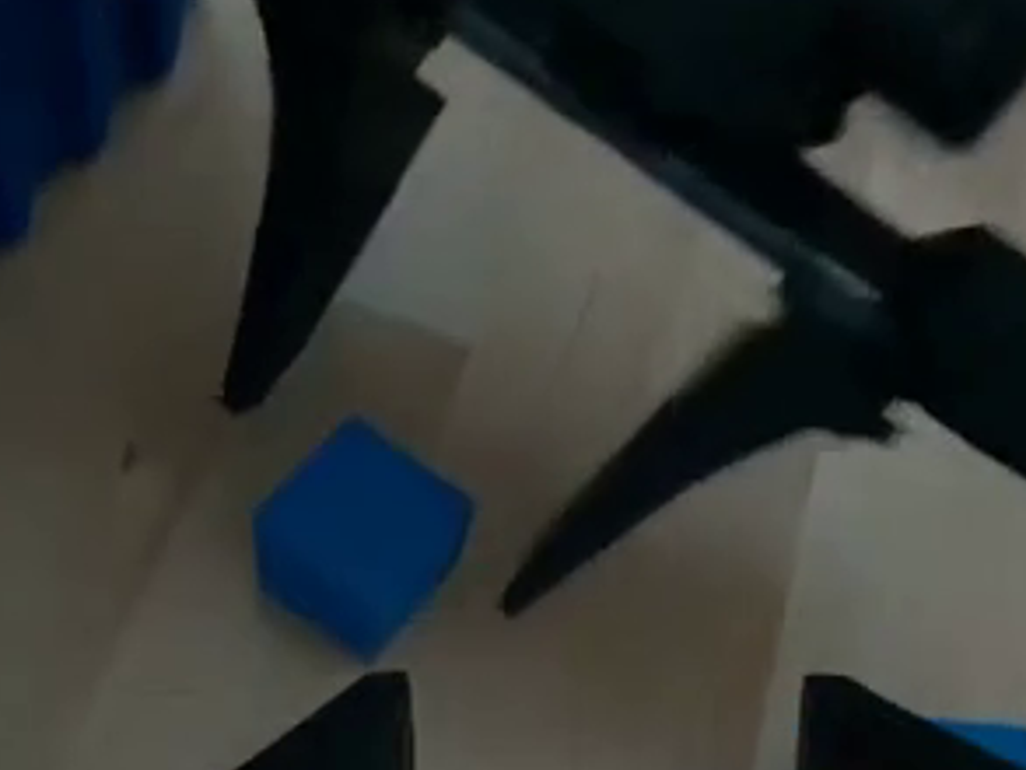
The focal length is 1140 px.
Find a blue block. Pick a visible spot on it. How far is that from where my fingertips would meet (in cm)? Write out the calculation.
Where the fingertips would meet: at (617, 729), depth ~ 11.0 cm
Blue block: at (358, 523), depth ~ 21.3 cm
Ahead = object depth - fingertip depth = 21.3 - 11.0 = 10.3 cm
Right of the fingertips ~ -3.9 cm
Down from the fingertips ~ -2.0 cm
Distance = sqrt(ahead**2 + right**2 + down**2) = sqrt(10.3**2 + (-3.9)**2 + (-2.0)**2) = 11.2 cm
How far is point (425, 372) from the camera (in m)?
0.26
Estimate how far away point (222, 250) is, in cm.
26.8
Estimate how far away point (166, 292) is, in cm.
25.9
